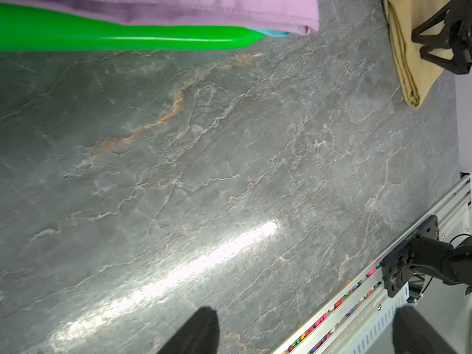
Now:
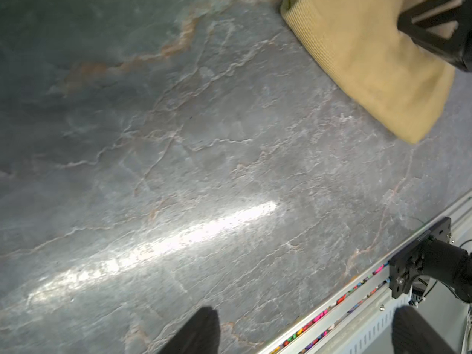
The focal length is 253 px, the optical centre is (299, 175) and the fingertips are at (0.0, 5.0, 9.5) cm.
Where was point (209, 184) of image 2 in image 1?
[207, 216]
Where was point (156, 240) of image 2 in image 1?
[168, 268]
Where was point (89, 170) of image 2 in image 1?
[113, 218]
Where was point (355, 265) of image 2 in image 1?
[347, 270]
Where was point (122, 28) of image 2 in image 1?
[130, 108]
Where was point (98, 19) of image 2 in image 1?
[113, 105]
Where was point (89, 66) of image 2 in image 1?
[107, 140]
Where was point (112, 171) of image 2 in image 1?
[130, 217]
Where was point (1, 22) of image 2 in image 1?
[46, 121]
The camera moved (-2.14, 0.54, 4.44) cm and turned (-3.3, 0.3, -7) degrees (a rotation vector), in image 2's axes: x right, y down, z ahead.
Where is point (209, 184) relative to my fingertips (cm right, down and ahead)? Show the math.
In image 1: (207, 216)
Lens distortion: small
Corrected for the turn = (207, 216) rotated by (3.3, -0.3, 7) degrees = (203, 190)
Parallax in x = 203 - 209 = -6 px, too small to triangulate
Depth ~ 19.8 cm
Right of the camera = (x - centre x) * depth / focal length = (209 - 299) * 19.8 / 253 = -7.0 cm
Down from the camera = (y - centre y) * depth / focal length = (184 - 175) * 19.8 / 253 = 0.7 cm
Offset = (right, down, depth) - fingertips = (-7.0, 0.7, 19.8) - (0.0, 5.0, 9.5) = (-7.0, -4.3, 10.3) cm
Between the fingers? no
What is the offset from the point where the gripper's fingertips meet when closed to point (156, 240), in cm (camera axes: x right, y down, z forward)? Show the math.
In image 1: (168, 268)
Lens distortion: small
Corrected for the turn = (168, 268) rotated by (3.3, -0.3, 7) degrees = (159, 236)
Parallax in y = 236 - 240 = -4 px, too small to triangulate
Depth ~ 18.1 cm
Right of the camera ~ -10.3 cm
Down from the camera ~ 4.4 cm
Offset = (right, down, depth) - fingertips = (-10.3, 4.4, 18.1) - (0.0, 5.0, 9.5) = (-10.3, -0.6, 8.6) cm
Between the fingers? no
